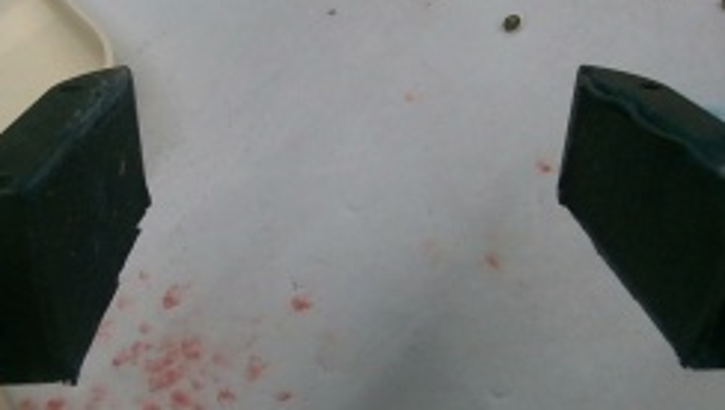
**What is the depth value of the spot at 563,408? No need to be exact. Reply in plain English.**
Somewhere near 0.14 meters.

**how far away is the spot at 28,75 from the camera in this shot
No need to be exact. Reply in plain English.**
The depth is 0.20 meters.

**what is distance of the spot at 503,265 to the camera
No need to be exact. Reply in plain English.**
Around 0.15 meters.

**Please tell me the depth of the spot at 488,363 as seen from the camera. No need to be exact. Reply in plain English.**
Somewhere near 0.14 meters.

